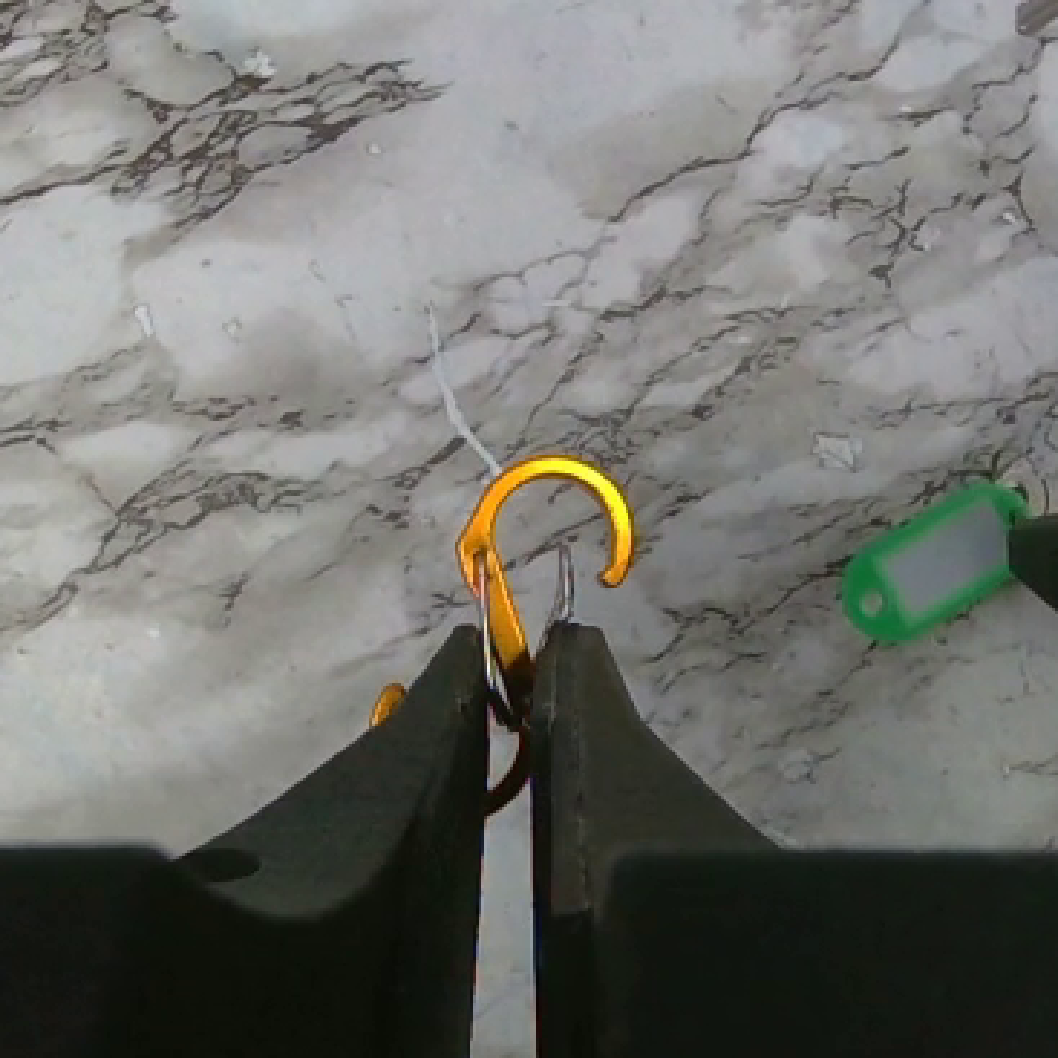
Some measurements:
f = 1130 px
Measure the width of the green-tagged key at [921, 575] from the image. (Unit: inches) 1
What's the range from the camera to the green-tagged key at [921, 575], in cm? 25
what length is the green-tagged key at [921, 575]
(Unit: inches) 2
